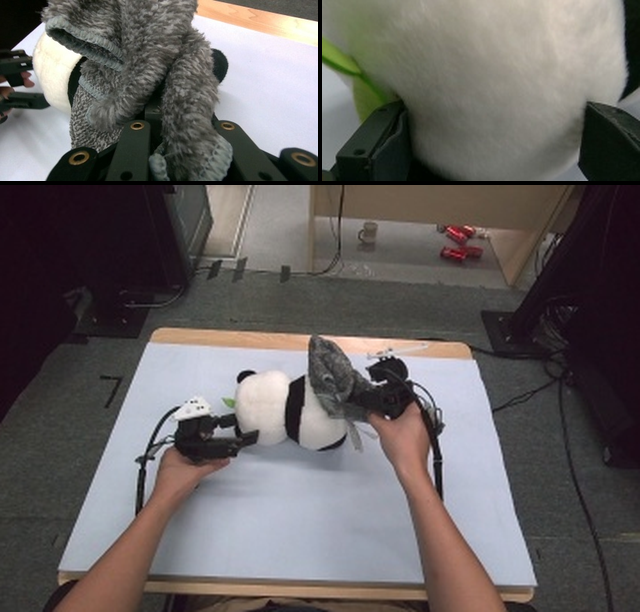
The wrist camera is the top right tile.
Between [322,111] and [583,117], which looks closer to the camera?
[583,117]

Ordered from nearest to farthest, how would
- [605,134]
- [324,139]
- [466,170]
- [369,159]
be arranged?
[369,159]
[605,134]
[466,170]
[324,139]

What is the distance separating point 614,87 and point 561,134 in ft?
0.080

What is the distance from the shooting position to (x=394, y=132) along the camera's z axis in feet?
0.265

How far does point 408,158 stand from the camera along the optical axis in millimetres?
93

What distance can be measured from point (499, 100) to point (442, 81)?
1.9 centimetres

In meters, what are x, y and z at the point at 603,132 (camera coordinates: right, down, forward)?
(0.034, 0.012, 0.083)

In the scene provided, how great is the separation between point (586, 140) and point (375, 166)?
0.063 metres

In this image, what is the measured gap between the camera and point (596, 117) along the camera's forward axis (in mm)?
87

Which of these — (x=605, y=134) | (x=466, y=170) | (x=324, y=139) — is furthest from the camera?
(x=324, y=139)

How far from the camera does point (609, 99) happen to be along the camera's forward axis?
0.099 meters

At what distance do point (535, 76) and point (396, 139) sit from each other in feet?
0.154

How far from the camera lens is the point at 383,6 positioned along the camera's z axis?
92 millimetres

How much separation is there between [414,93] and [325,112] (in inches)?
3.95

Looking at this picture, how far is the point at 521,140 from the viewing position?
0.334 ft

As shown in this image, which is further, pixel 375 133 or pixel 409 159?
pixel 409 159

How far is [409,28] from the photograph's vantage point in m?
0.091

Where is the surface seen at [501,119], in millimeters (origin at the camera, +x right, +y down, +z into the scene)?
(7, 10, 98)

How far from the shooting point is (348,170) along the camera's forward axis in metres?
0.063

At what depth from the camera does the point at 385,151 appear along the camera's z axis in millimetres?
70

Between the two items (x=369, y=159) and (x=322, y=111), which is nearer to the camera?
(x=369, y=159)

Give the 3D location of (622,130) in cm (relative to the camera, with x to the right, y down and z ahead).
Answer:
(3.6, 1.0, 7.6)

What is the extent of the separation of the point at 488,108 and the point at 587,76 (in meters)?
0.033
